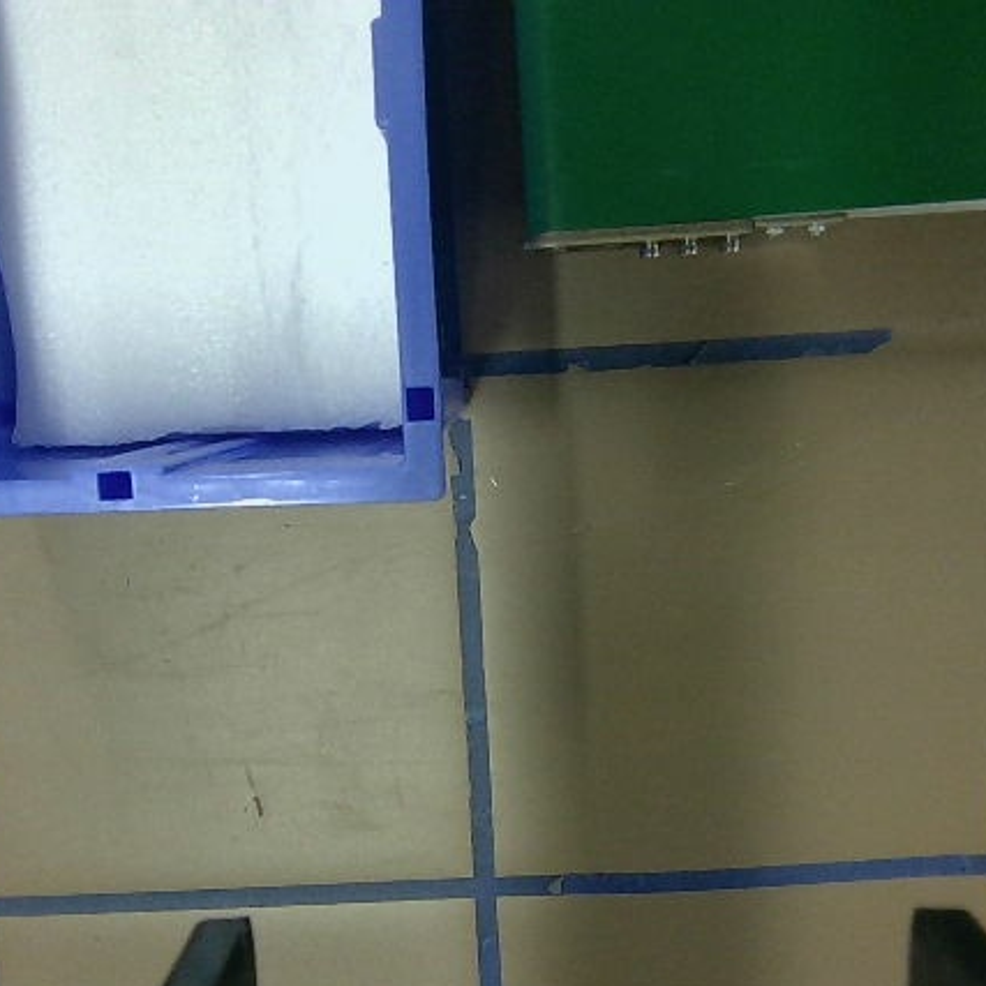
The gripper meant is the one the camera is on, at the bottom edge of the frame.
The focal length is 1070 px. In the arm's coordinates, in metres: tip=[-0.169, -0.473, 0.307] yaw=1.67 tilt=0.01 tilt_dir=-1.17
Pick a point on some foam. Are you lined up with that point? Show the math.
Foam: at (185, 151)
Spot straight below the gripper: (534, 603)
Gap right in the image ≈ -0.133 m
Gap up in the image ≈ 0.187 m
Image right, in the arm's axes = (cos(yaw), sin(yaw)) = (cos(1.67), sin(1.67)) = (-0.099, 0.995)
Image up, in the arm's axes = (-sin(yaw), cos(yaw)) = (-0.995, -0.099)
Move = gap right × image right + gap up × image up = -0.133 × (-0.099, 0.995) + 0.187 × (-0.995, -0.099) = (-0.173, -0.151) m
Goal = tip + move = (-0.169, -0.473) + (-0.173, -0.151) = (-0.342, -0.624) m
Distance to move = √((-0.173)² + (-0.151)²) = 0.230 m
Lined up (within 0.02 m)? 0.230 ≥ 0.02, so no
